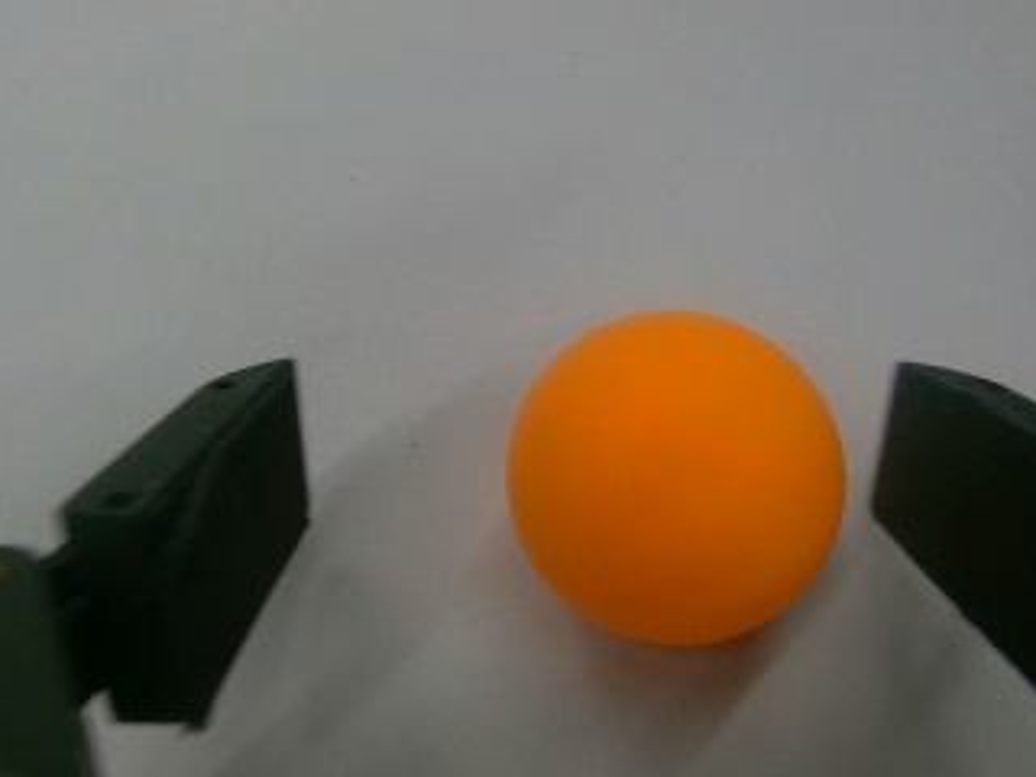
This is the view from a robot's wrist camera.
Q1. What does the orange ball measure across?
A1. 3.8 centimetres

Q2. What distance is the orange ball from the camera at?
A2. 7.3 centimetres

